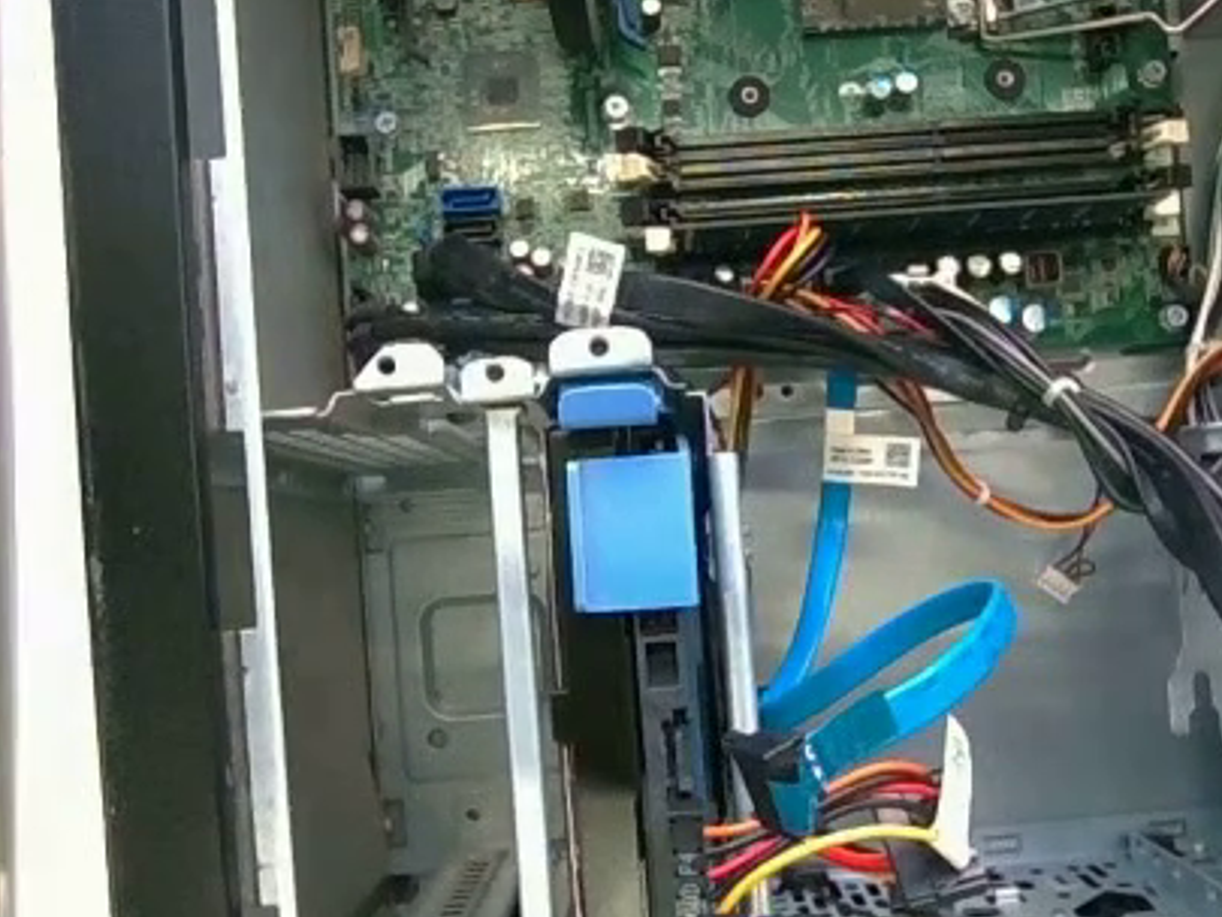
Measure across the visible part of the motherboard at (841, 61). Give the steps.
Physical size: about 24.3 cm
Opposite edges: (333, 61), (1172, 61)
Apparent size = 1172 - 333 = 839 px
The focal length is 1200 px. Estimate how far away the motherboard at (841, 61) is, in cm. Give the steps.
Distance from the camera = focal length * physical size / apparent size = 1200 * 24.3 / 839 = 34.8 cm
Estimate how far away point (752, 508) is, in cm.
35.9
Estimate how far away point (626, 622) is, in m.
0.209
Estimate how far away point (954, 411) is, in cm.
35.9
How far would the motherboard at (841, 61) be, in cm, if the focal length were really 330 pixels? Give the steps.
Distance from the camera = focal length * physical size / apparent size = 330 * 24.3 / 839 = 9.6 cm
